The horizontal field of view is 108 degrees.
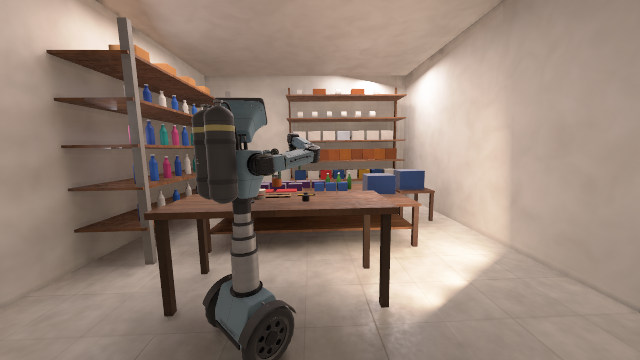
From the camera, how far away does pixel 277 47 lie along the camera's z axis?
13.566 ft

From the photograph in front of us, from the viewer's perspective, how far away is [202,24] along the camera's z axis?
3347mm

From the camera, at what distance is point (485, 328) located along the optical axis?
1.606m

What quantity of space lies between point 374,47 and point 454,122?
1904 mm

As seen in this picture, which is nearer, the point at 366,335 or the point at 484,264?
the point at 366,335

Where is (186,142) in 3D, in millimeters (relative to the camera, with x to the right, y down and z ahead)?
(-2091, -587, 3699)

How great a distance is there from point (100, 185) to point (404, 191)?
4.014 metres

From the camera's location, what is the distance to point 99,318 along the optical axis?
175.5cm

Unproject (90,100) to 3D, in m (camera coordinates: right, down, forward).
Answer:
(-2.257, -0.782, 2.323)

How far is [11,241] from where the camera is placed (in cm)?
196.2

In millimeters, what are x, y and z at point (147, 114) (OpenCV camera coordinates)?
(-2368, -899, 3242)

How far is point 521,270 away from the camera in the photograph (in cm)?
234.9

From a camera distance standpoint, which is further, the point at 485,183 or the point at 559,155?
the point at 485,183

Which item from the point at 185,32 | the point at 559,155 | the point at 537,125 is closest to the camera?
the point at 559,155

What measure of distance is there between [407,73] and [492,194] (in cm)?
376.4

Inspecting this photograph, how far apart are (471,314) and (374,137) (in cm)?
435.0

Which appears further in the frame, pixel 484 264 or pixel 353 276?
pixel 484 264

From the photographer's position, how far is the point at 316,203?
186.4cm

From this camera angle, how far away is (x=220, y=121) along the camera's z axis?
3.715 feet

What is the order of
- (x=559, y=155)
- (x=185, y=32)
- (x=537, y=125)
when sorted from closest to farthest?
(x=559, y=155) < (x=537, y=125) < (x=185, y=32)

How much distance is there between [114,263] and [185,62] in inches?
156.17

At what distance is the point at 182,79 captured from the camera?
3586mm

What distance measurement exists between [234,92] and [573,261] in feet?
20.796
